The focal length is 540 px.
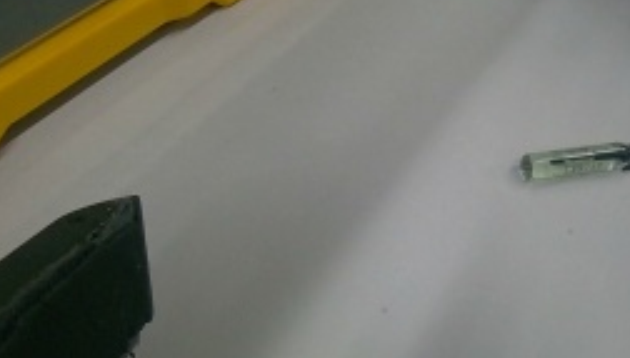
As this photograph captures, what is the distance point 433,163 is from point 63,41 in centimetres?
14.3

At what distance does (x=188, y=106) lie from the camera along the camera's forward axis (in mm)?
221

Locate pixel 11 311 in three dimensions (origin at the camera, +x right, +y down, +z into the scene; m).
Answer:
(-0.033, 0.014, 0.062)

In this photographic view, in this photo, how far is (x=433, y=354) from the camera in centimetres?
16.0

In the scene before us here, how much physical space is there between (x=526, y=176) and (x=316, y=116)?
8.5cm

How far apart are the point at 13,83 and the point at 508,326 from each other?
0.181 m

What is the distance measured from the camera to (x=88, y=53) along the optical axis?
0.212 m

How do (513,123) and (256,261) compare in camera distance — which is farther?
(513,123)

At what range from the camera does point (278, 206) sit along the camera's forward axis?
19.2 cm

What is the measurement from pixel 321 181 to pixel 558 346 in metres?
0.097

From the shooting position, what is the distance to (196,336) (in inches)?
6.42

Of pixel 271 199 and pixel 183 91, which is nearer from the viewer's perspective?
pixel 271 199

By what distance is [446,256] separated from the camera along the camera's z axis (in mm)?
181

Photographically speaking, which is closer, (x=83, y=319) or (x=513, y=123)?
(x=83, y=319)

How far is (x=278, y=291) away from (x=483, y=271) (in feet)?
0.223

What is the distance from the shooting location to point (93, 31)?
0.209 meters

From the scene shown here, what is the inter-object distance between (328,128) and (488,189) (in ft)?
0.216

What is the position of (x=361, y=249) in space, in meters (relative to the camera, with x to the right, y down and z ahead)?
(0.016, 0.024, 0.182)

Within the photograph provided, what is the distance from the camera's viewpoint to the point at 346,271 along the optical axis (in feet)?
0.580

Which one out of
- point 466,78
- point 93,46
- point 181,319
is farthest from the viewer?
point 466,78

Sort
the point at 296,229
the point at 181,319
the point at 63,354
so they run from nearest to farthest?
the point at 63,354 < the point at 181,319 < the point at 296,229

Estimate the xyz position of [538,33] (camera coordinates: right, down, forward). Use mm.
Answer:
(110, -72, 258)

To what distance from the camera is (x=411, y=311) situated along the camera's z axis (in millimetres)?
168
